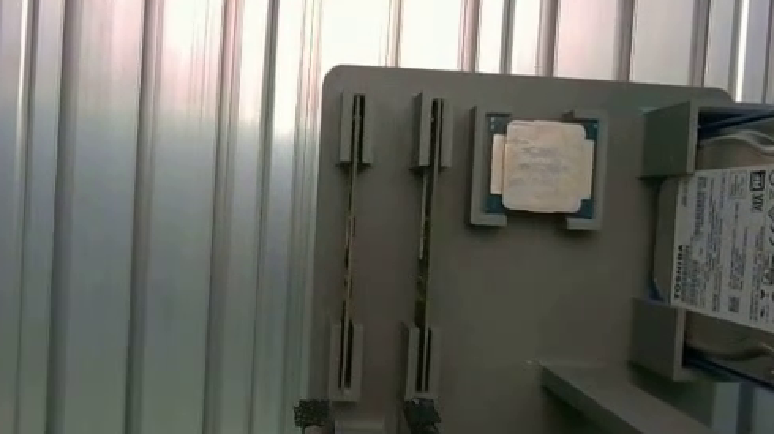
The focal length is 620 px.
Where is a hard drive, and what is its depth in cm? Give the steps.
Position in the image: (751, 258)
Endpoints: (744, 115), (744, 377)
Apparent span = 377 - 115 = 262 px
True span ≈ 10.7 cm
Depth = focal length · true span / apparent span = 620 · 10.7 / 262 = 25.3 cm
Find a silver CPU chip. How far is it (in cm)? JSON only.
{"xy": [541, 164], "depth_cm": 29.5}
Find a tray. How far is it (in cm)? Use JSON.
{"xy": [522, 316], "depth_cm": 30.9}
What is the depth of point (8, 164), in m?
0.310
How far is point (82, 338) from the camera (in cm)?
31.2
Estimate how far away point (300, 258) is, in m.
0.314
